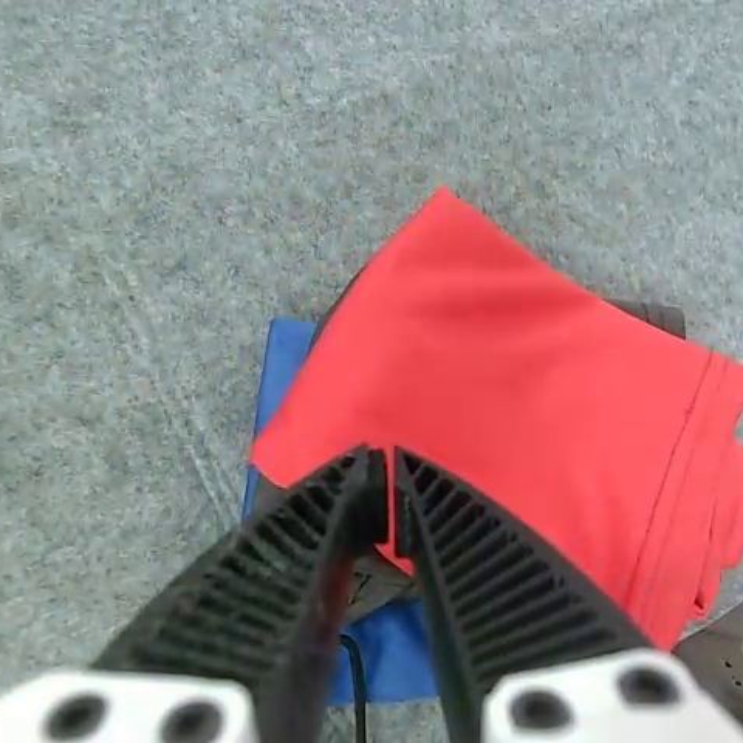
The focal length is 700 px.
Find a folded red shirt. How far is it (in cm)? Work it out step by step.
Pixel: (542, 403)
Edge pixels: (330, 319), (740, 559)
Apparent size = sqrt((740 - 330)^2 + (559 - 319)^2) = 475 px
Actual size: about 18.5 cm
Distance from the camera = focal length * actual size / apparent size = 700 * 18.5 / 475 = 27.3 cm
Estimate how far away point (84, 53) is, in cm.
31.9
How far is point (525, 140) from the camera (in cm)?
36.0
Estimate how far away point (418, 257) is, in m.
0.266
